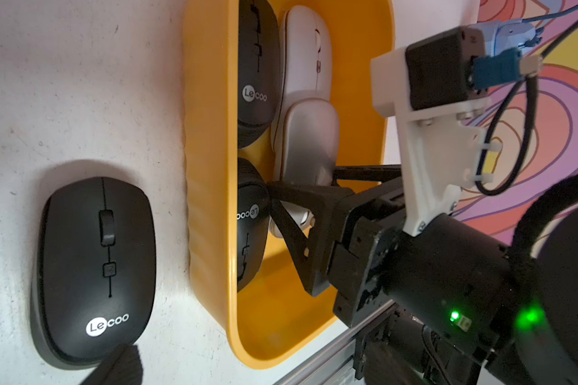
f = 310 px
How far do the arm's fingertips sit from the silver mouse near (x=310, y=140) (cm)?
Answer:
17.5
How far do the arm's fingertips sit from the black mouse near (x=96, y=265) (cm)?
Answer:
9.5
